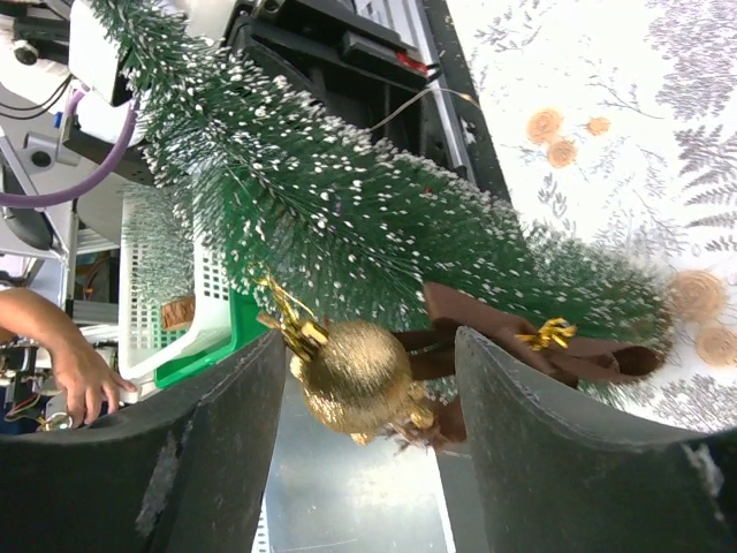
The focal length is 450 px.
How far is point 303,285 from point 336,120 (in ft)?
0.193

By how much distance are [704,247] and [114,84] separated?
0.404 meters

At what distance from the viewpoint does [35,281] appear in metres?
2.279

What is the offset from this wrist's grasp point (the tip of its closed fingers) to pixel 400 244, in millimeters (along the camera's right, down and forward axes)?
(11, -32, 10)

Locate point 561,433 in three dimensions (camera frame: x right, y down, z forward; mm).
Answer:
(29, 23, 68)

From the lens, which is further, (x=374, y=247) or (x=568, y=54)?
(x=568, y=54)

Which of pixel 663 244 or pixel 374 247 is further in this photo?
pixel 663 244

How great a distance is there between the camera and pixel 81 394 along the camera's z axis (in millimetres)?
788

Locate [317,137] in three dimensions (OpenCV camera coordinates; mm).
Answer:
(-19, -48, 151)

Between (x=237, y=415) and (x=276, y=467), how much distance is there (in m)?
0.647

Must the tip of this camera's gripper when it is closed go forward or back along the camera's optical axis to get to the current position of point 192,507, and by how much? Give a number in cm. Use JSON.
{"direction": "back", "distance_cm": 7.2}

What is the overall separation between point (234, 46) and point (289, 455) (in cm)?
60.0

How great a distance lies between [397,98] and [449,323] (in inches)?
5.38

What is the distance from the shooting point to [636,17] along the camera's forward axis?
0.406 m

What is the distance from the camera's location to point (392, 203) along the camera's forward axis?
0.519ft

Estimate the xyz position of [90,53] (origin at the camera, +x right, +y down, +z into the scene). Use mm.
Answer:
(-117, -94, 184)

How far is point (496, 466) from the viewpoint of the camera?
0.342 ft

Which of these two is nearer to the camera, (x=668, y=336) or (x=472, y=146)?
(x=668, y=336)

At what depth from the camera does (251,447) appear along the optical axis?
11.3 cm

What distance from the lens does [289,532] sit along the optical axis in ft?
2.112

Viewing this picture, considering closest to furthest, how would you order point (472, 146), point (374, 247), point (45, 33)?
point (374, 247), point (472, 146), point (45, 33)

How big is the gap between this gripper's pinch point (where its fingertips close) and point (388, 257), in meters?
0.030

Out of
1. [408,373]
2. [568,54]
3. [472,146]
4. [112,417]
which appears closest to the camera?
[112,417]

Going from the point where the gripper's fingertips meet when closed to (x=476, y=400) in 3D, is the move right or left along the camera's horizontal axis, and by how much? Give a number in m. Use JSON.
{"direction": "right", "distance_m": 0.030}

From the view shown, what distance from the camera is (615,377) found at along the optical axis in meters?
0.186

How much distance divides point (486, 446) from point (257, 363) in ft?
0.206

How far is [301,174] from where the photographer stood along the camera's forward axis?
14.9cm
